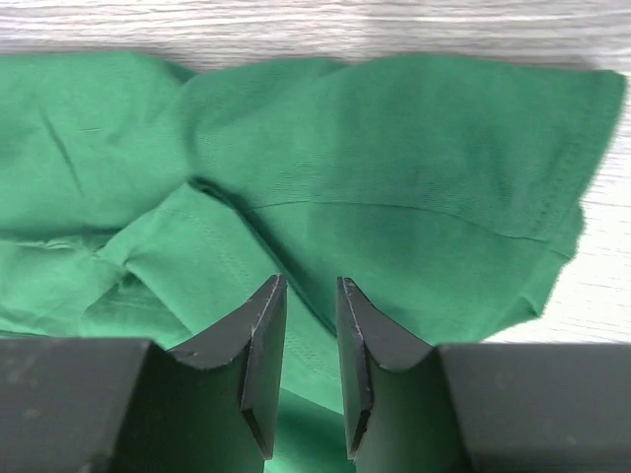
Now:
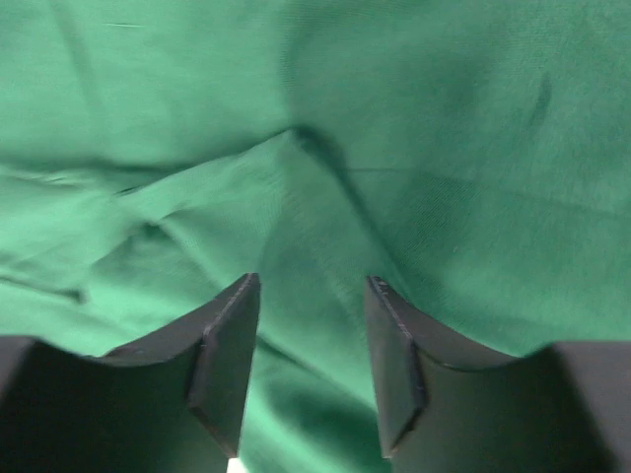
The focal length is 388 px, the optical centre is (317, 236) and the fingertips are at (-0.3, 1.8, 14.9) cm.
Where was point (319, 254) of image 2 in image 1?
[237, 274]
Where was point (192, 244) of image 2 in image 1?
[149, 280]
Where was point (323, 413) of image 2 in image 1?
[288, 421]
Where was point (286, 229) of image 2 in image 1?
[210, 256]
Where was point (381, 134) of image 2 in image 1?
[261, 179]
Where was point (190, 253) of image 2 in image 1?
[150, 288]
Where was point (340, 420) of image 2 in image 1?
[300, 427]
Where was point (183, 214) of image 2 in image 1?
[138, 257]
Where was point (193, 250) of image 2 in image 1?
[151, 285]
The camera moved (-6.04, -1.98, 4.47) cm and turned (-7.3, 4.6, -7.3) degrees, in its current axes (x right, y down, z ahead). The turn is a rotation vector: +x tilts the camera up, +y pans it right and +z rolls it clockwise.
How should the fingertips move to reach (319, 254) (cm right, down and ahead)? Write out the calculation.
Same point in image 1: (237, 274)
Lens distortion: small
With the camera's turn undone = (237, 274) rotated by (7.3, -4.6, 7.3) degrees = (203, 212)
Shift in x = 203 - 319 = -116 px
Pixels from centre = 203 - 317 = -114 px
Depth = (focal length · move right - pixels from centre · move ahead) / shift = (388 · (-6.04) - (-114) · 4.47) / (-116) = (-2343.52 - (-509.58)) / (-116) = -1833.94 / (-116) = 15.8 cm
Right of the camera = (x - centre x) · depth / focal length = (319 - 317) · 15.8 / 388 = 0.1 cm
Down from the camera = (y - centre y) · depth / focal length = (254 - 236) · 15.8 / 388 = 0.7 cm
From the fingertips = (right, down, depth) - fingertips = (0.1, 0.7, 15.8) - (-0.3, 1.8, 14.9) = (0.4, -1.1, 0.9) cm
If I closed now, would that point be between the fingertips? maybe
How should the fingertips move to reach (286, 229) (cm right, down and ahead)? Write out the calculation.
Same point in image 1: (210, 256)
Lens distortion: small
With the camera's turn undone = (210, 256) rotated by (7.3, -4.6, 7.3) degrees = (177, 190)
Shift in x = 177 - 286 = -109 px
Pixels from centre = 177 - 317 = -140 px
Depth = (focal length · move right - pixels from centre · move ahead) / shift = (388 · (-6.04) - (-140) · 4.47) / (-109) = (-2343.52 - (-625.8)) / (-109) = -1717.72 / (-109) = 15.8 cm
Right of the camera = (x - centre x) · depth / focal length = (286 - 317) · 15.8 / 388 = -1.3 cm
Down from the camera = (y - centre y) · depth / focal length = (229 - 236) · 15.8 / 388 = -0.3 cm
From the fingertips = (right, down, depth) - fingertips = (-1.3, -0.3, 15.8) - (-0.3, 1.8, 14.9) = (-1.0, -2.1, 0.9) cm
If I closed now, would that point be between the fingertips? no
